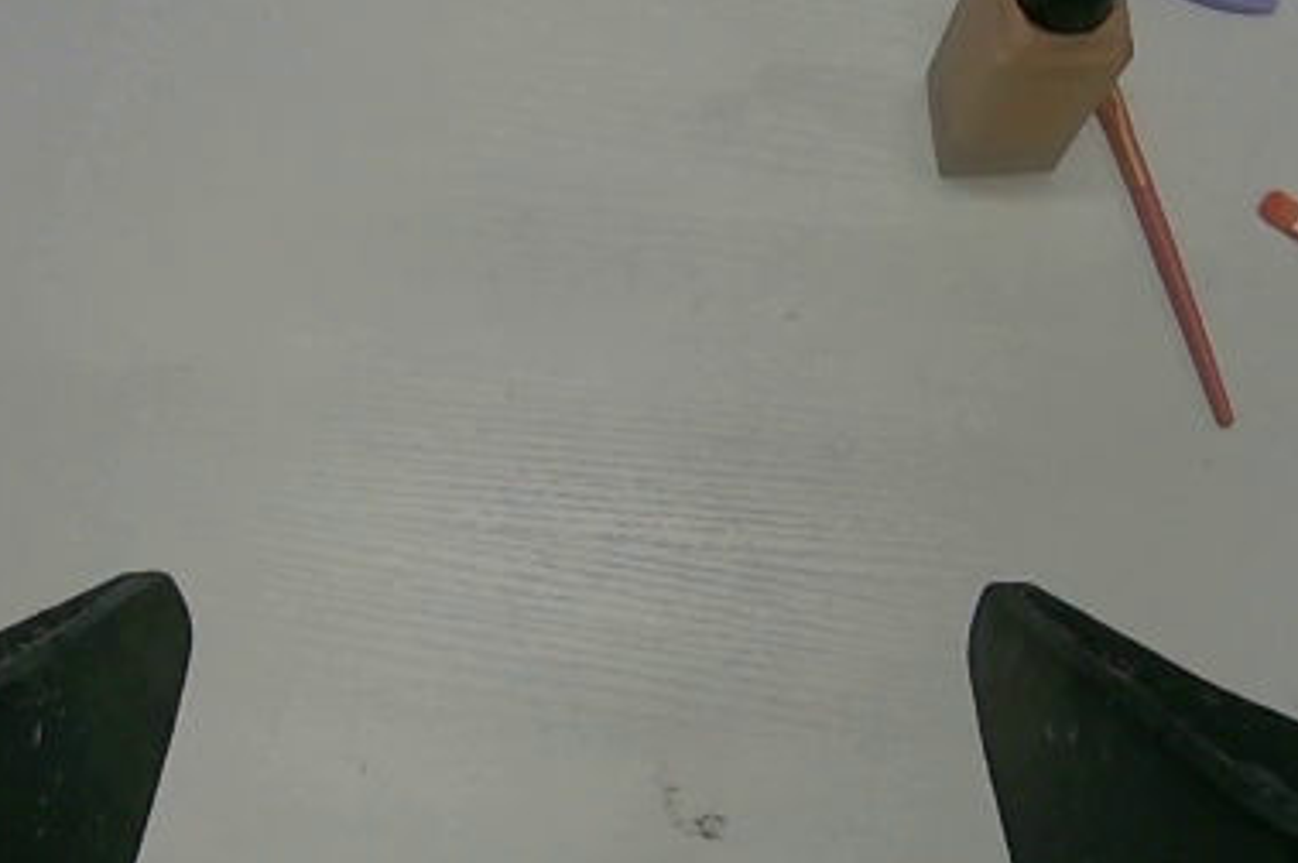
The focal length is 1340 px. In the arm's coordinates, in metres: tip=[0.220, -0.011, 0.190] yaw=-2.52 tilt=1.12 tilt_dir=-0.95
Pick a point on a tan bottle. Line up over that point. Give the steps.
Tan bottle: pixel (1025, 73)
Going straight down, the gripper lands at: (606, 699)
Offset right in the picture ≈ 0.094 m
Offset up in the picture ≈ 0.134 m
Picture right, in the arm's axes = (cos(yaw), sin(yaw)) = (cos(-2.52), sin(-2.52)) = (-0.813, -0.582)
Picture up, in the arm's axes = (-sin(yaw), cos(yaw)) = (0.582, -0.813)
Move = offset right × picture right + offset up × picture up = 0.094 × (-0.813, -0.582) + 0.134 × (0.582, -0.813) = (0.002, -0.164) m
New position = tip + move = (0.220, -0.011) + (0.002, -0.164) = (0.222, -0.175) m
Distance to move = √(0.002² + (-0.164)²) = 0.164 m
Lined up before the move (within 0.02 m)? 0.164 ≥ 0.02, so no
